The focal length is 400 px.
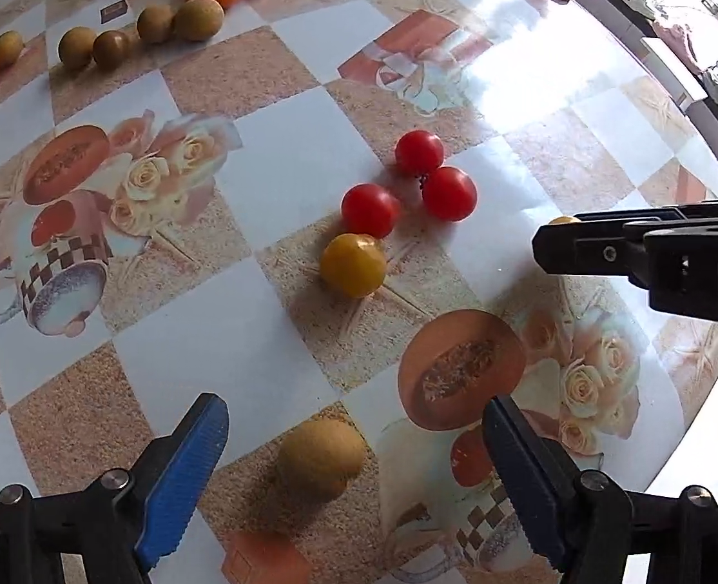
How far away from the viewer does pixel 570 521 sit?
6.1 cm

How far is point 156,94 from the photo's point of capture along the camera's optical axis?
16.2cm

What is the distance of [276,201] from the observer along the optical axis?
15.3cm

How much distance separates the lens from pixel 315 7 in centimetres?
19.2

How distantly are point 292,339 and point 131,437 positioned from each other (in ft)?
0.235

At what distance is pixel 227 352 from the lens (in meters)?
0.134

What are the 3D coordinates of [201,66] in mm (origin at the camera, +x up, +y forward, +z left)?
(117, 170, 81)

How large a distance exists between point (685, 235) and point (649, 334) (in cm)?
11.5

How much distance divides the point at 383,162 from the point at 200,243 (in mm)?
83

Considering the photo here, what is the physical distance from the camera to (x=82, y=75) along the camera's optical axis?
16.2cm

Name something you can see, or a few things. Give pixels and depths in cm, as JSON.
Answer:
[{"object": "tan round fruit", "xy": [321, 459], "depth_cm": 11.2}]

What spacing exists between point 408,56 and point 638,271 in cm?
16.3

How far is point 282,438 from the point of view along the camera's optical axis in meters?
0.128

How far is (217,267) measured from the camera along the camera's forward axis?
0.467ft

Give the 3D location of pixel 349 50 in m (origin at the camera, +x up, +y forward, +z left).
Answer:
(0.128, 0.183, 0.005)

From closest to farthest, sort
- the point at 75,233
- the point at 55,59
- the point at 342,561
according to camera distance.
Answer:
the point at 342,561
the point at 75,233
the point at 55,59

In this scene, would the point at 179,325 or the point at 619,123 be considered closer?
the point at 179,325

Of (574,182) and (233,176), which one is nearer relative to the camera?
(233,176)
